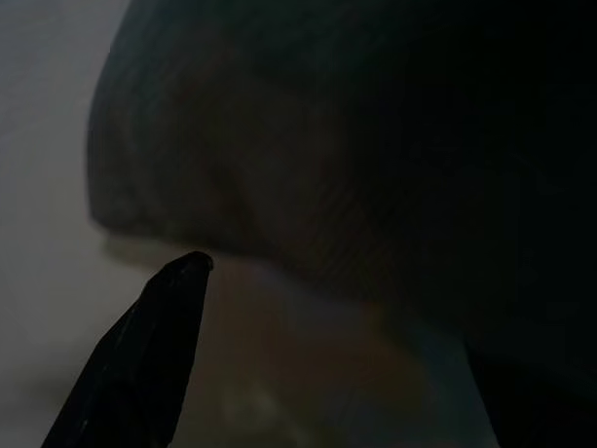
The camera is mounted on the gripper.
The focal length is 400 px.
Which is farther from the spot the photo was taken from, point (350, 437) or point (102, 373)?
Point (350, 437).
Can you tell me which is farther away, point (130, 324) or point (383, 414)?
Point (383, 414).
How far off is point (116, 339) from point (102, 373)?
Approximately 7 millimeters.
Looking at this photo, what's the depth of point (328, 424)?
Approximately 127 millimeters.
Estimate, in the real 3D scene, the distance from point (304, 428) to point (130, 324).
Approximately 77 millimeters.
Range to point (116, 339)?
Approximately 73 millimeters.
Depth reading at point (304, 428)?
Approximately 127 millimeters.
